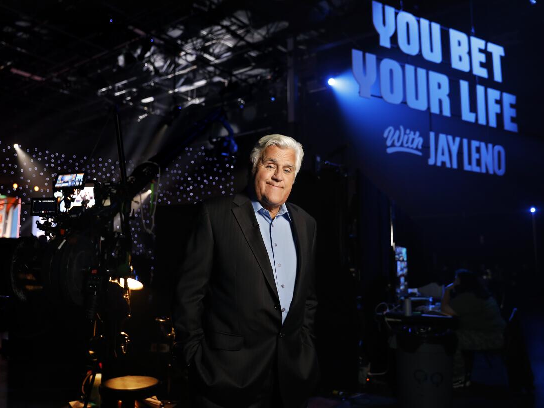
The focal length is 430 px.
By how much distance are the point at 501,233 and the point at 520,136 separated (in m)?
3.55

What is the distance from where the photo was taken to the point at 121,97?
13.2 meters

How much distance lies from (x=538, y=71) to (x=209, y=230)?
9819mm

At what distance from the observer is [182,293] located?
175cm

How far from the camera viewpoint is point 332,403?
4.59 m

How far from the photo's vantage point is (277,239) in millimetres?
1921

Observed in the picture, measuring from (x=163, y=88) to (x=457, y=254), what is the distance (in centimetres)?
1020

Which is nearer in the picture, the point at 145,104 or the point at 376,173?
the point at 376,173

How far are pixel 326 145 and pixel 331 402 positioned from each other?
6948mm

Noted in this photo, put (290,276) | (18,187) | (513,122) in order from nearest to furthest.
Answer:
(290,276), (513,122), (18,187)

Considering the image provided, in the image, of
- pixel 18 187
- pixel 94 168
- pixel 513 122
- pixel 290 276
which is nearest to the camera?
pixel 290 276

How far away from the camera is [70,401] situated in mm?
4550

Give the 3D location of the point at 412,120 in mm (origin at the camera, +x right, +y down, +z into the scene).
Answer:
(3258, -1946, 10059)

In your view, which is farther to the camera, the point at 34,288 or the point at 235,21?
the point at 235,21

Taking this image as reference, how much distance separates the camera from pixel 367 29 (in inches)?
365

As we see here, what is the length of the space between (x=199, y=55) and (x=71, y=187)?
6.66 meters

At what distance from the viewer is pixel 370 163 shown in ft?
33.4

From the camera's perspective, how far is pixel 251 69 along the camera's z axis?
37.1ft

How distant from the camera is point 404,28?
21.4 feet

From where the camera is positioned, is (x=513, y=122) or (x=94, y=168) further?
(x=94, y=168)

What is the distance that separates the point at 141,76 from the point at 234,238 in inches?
431

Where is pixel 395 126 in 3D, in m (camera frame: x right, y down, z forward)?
(2.87, -1.81, 10.10)

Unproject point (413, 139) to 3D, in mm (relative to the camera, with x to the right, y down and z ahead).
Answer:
(3198, -1466, 9802)
